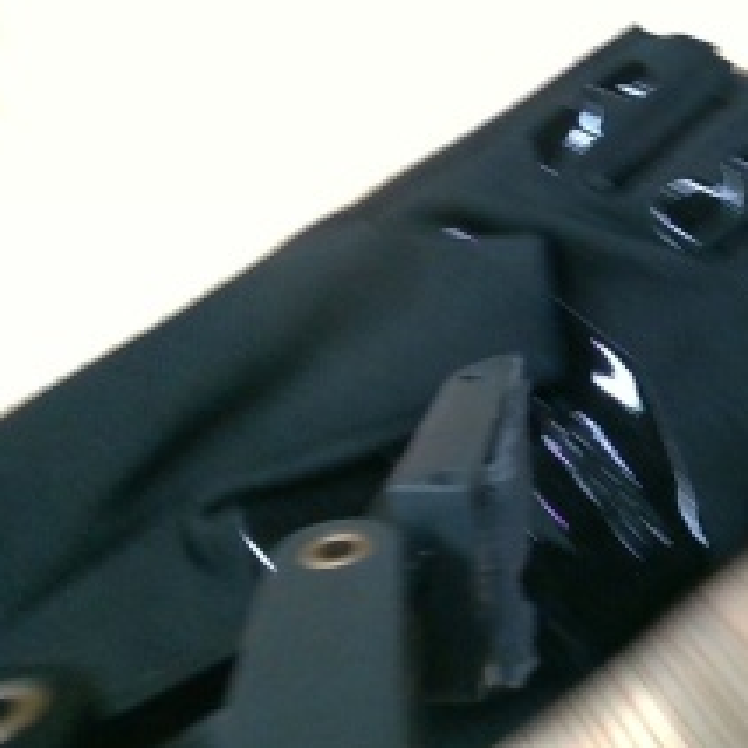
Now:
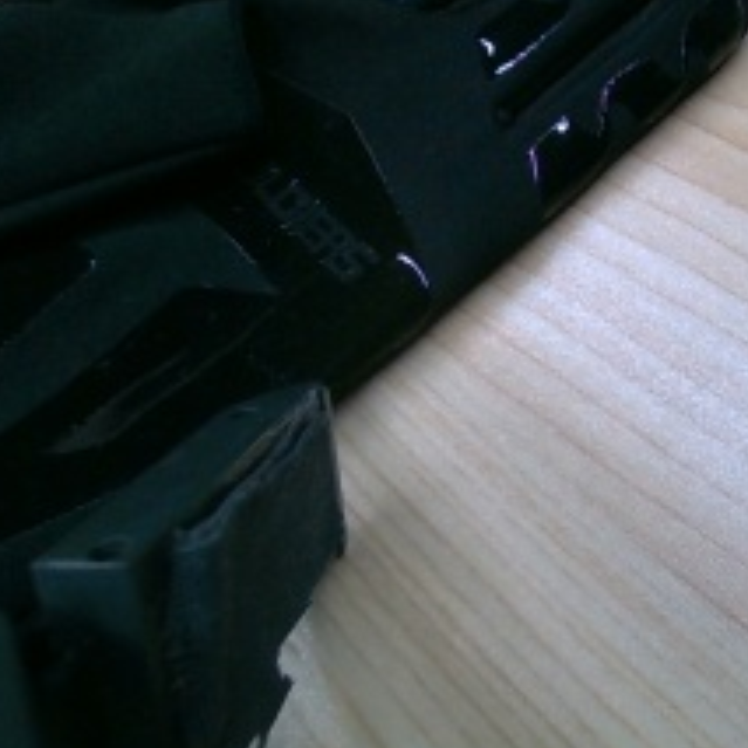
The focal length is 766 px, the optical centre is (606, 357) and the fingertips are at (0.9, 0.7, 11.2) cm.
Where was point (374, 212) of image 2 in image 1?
[659, 466]
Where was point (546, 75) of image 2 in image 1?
out of view
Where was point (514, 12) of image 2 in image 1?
out of view
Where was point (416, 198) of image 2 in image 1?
[699, 451]
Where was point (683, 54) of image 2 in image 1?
out of view
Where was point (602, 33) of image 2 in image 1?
out of view
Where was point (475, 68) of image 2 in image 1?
out of view
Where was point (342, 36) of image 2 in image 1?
[633, 281]
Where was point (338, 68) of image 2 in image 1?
[629, 314]
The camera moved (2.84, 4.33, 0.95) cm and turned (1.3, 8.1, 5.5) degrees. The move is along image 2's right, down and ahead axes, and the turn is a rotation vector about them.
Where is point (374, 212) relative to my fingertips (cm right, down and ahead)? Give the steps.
Match in image 1: (659, 466)
Lens distortion: small
Corrected for the turn = (659, 466) rotated by (-1.3, -8.1, -5.5) degrees = (562, 483)
Disparity in y = 483 − 212 = 271 px
Pixels from centre = 483 − 357 = 126 px
Depth = (focal length × move down − pixels from centre × move ahead) ÷ disparity = (766 × 4.33 − 126 × 0.95) ÷ 271 = (3316.78 − 119.7) ÷ 271 = 3197.08 ÷ 271 = 11.8 cm
Right of the camera = (x − centre x) × depth ÷ focal length = (374 − 606) × 11.8 ÷ 766 = -3.6 cm
Down from the camera = (y − centre y) × depth ÷ focal length = (212 − 357) × 11.8 ÷ 766 = -2.2 cm
From the fingertips = (right, down, depth) − fingertips = (-3.6, -2.2, 11.8) − (0.9, 0.7, 11.2) = (-4.5, -2.9, 0.6) cm
Would closing now pinch that exact spot? no
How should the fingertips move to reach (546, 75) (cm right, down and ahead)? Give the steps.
Match in image 1: out of view, so can't triangulate
Depth ≈ 12.6 cm
Right of the camera = (x − centre x) × depth ÷ focal length = (546 − 606) × 12.6 ÷ 766 = -1.0 cm
Down from the camera = (y − centre y) × depth ÷ focal length = (75 − 357) × 12.6 ÷ 766 = -4.6 cm
From the fingertips = (right, down, depth) − fingertips = (-1.0, -4.6, 12.6) − (0.9, 0.7, 11.2) = (-1.9, -5.3, 1.4) cm
Would closing now pinch that exact spot? no
